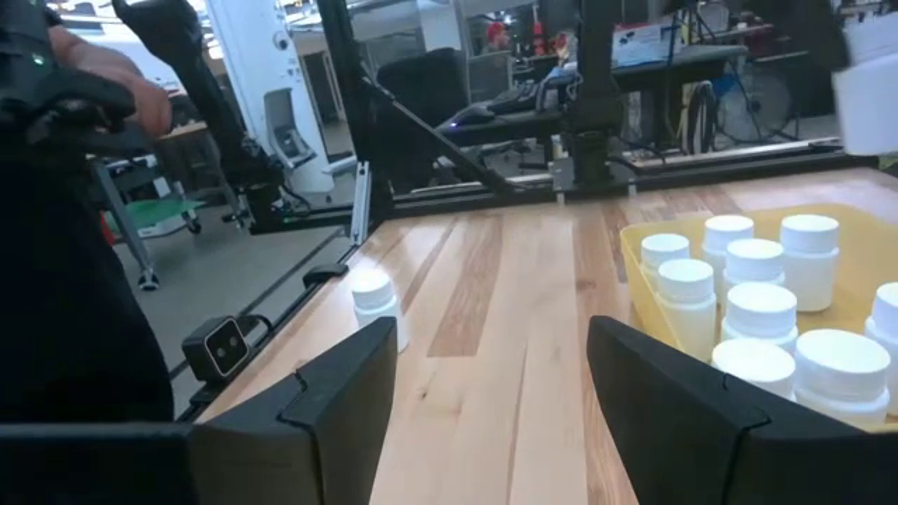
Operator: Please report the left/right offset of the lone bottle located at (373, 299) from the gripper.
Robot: Approximately 7.8 cm left.
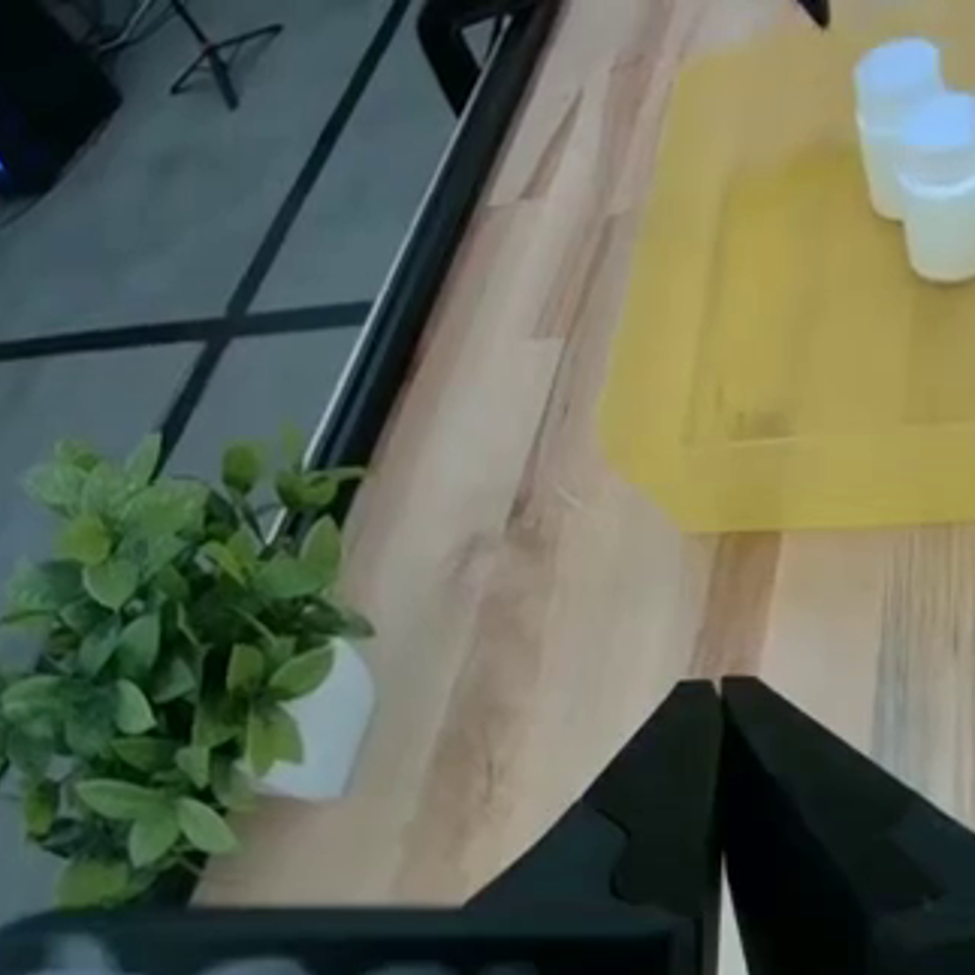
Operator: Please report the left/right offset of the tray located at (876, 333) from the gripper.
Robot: Approximately 9.5 cm right.
